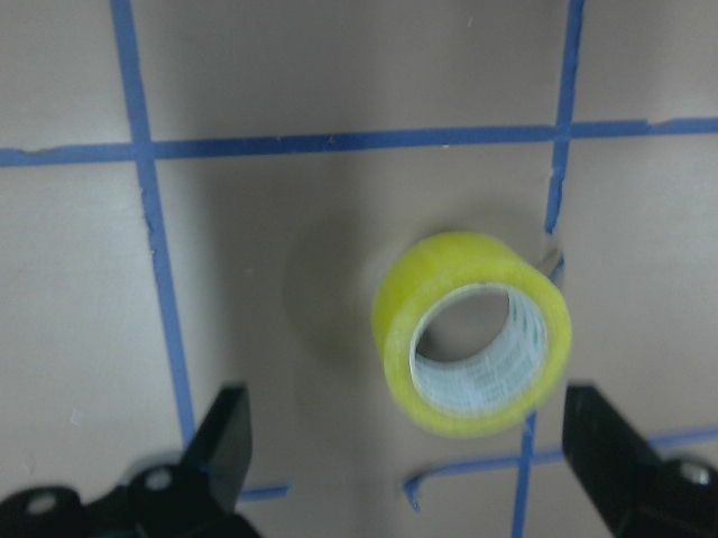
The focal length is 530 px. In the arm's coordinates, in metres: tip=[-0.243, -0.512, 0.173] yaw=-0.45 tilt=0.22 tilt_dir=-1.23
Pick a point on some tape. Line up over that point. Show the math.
Tape: pixel (479, 395)
Spot straight below the gripper: (348, 234)
Gap right in the image ≈ 0.075 m
Gap up in the image ≈ -0.098 m
Image right, in the arm's axes = (cos(yaw), sin(yaw)) = (cos(-0.45), sin(-0.45)) = (0.900, -0.435)
Image up, in the arm's axes = (-sin(yaw), cos(yaw)) = (0.435, 0.900)
Move = gap right × image right + gap up × image up = 0.075 × (0.900, -0.435) + (-0.098) × (0.435, 0.900) = (0.025, -0.121) m
New position = tip + move = (-0.243, -0.512) + (0.025, -0.121) = (-0.218, -0.633) m
Distance to move = √(0.025² + (-0.121)²) = 0.124 m
Lined up already (within 0.02 m)? 0.124 ≥ 0.02, so no
